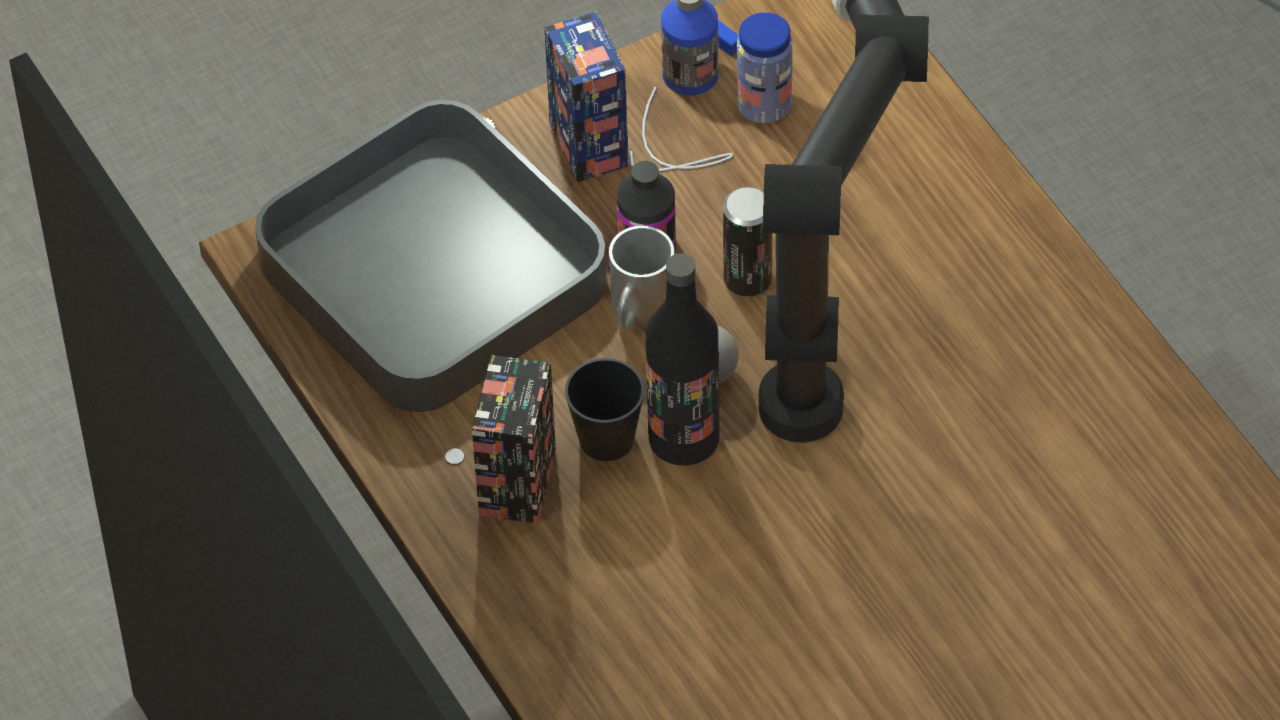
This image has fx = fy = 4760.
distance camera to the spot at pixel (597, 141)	5.24 meters.
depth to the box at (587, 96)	5.17 meters.
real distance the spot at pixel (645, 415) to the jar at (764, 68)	0.43 meters.
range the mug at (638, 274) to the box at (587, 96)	0.20 meters.
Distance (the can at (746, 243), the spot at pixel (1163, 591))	0.59 meters.
